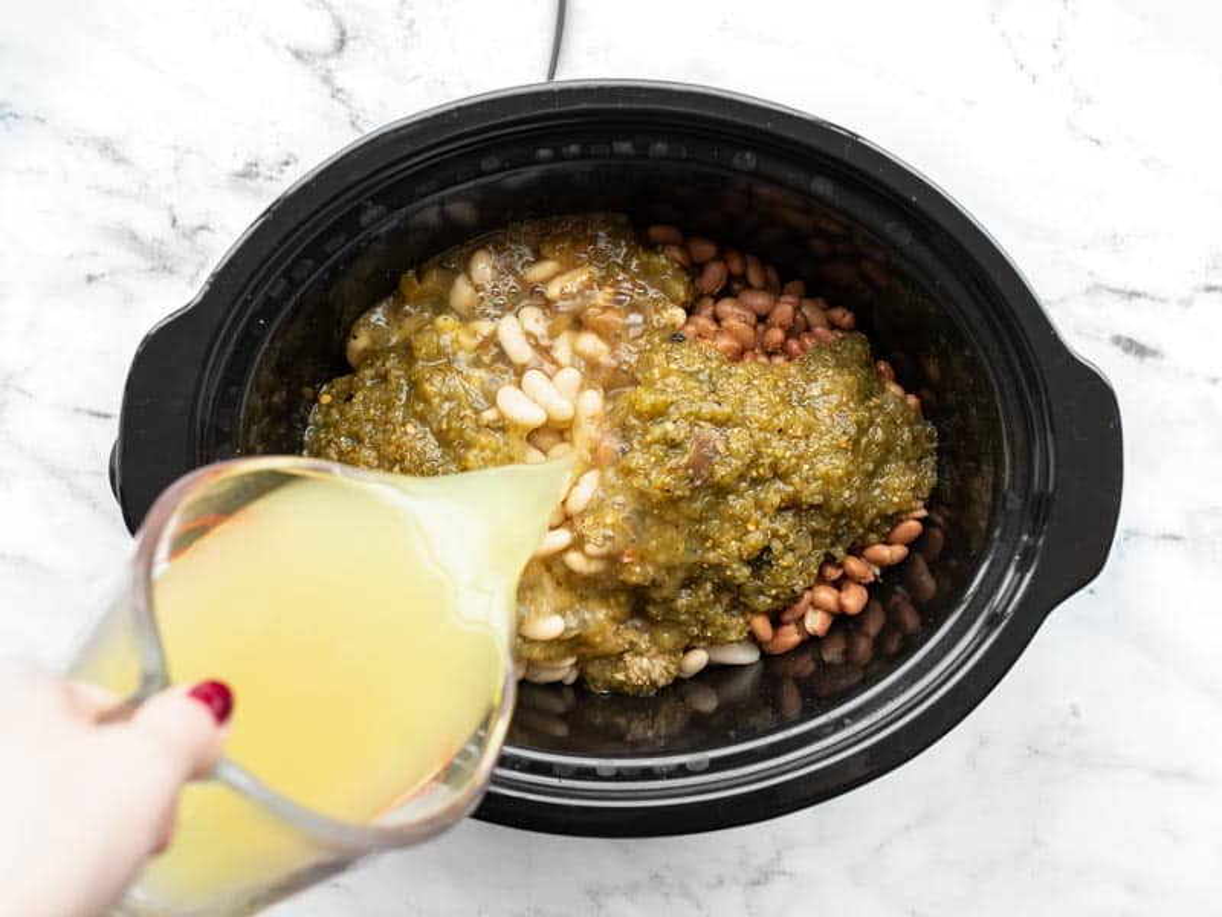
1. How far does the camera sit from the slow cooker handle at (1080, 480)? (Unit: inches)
Somewhere near 31.0 in.
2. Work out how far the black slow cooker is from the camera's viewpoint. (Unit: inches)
32.8 in.
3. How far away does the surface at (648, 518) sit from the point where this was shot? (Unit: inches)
The camera is 32.0 in from the surface at (648, 518).
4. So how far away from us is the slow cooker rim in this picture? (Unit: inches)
The depth is 30.9 in.
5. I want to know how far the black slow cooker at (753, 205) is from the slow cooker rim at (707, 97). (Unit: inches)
I'd say 2.4 in.
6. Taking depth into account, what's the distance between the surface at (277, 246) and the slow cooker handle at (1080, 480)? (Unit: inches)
About 12.2 in.
